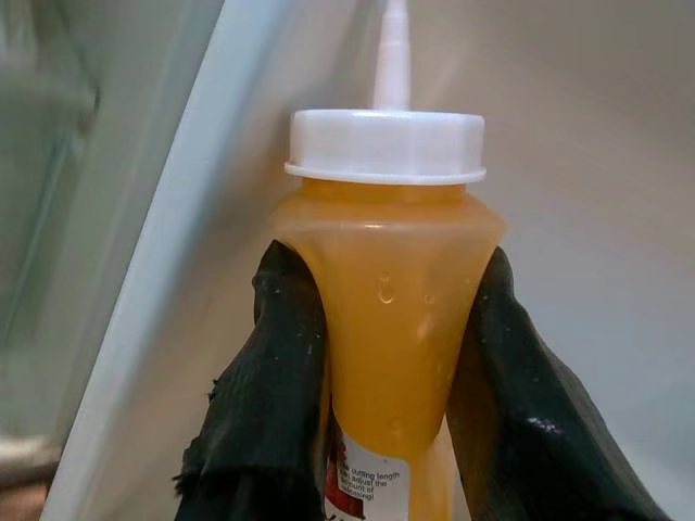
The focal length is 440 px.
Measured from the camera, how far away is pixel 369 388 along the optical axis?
0.072 meters

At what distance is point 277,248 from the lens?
2.98 inches

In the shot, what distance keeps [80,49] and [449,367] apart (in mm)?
251

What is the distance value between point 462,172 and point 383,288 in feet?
0.099

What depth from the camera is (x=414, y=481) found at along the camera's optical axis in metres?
0.082

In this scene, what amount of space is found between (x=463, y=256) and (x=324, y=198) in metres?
0.024

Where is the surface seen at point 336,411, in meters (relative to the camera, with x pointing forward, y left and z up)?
(0.077, 0.002, -0.027)

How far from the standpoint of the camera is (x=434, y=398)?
7.5cm

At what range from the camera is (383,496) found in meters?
0.083

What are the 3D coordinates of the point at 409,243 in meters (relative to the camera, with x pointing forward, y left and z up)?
(0.063, -0.009, 0.002)

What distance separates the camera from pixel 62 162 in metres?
0.244

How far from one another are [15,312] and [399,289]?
31.3cm

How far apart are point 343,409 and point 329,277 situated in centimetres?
2.5

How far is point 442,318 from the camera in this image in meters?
0.068

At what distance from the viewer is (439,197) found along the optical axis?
7.2cm

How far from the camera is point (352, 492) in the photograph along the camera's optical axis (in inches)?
3.30

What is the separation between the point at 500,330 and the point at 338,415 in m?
0.032

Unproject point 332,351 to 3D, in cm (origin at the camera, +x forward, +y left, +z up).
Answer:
(7.1, 0.2, -1.6)
